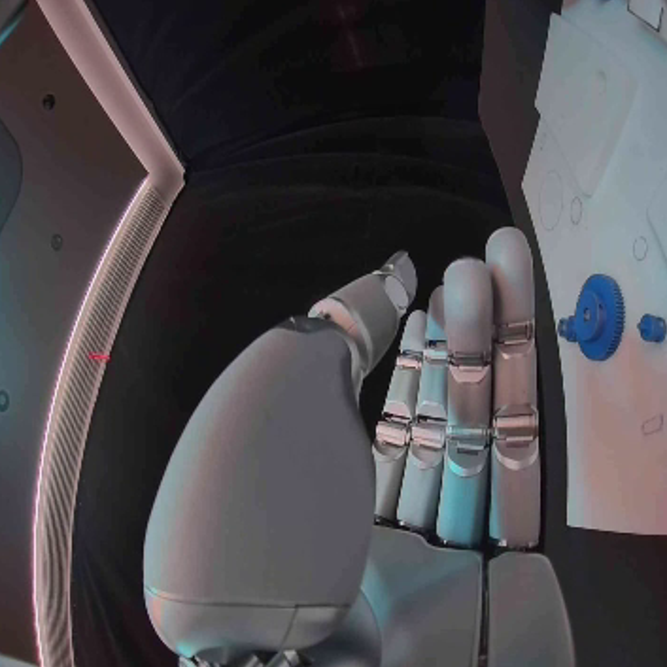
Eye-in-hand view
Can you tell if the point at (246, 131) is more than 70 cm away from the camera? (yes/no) yes
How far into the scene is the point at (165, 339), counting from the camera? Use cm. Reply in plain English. The point at (165, 339) is at a depth of 89.3 cm.
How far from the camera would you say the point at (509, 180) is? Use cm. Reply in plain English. From the lens, the point at (509, 180) is about 37.5 cm away.
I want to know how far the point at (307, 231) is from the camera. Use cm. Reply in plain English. The distance between the camera and the point at (307, 231) comes out to 85.0 cm.
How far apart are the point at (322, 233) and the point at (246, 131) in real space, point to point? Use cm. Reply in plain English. The point at (322, 233) and the point at (246, 131) are 87.0 cm apart.
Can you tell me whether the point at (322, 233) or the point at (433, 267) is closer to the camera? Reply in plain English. Of the point at (322, 233) and the point at (433, 267), the one in front from the camera's view is the point at (433, 267).
